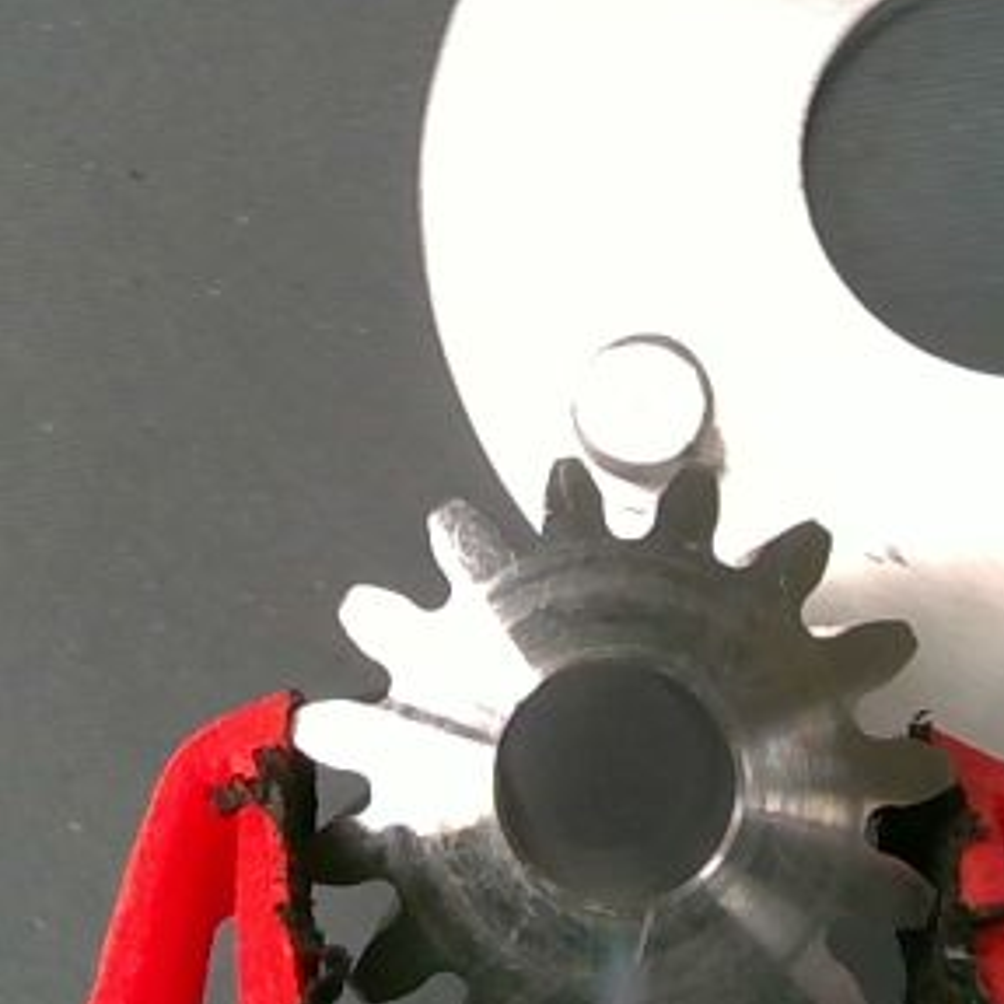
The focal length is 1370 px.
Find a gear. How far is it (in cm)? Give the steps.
Location: (627, 778)
Opposite edges: (319, 875), (859, 729)
Size in the image = sqrt((859 - 319)^2 + (875 - 729)^2) = 559 px
Actual size ≈ 3.4 cm
Depth = focal length * actual size / size in the image = 1370 * 3.4 / 559 = 8.3 cm
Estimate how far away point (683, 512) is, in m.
0.087
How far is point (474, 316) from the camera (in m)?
0.153
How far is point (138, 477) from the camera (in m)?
0.162
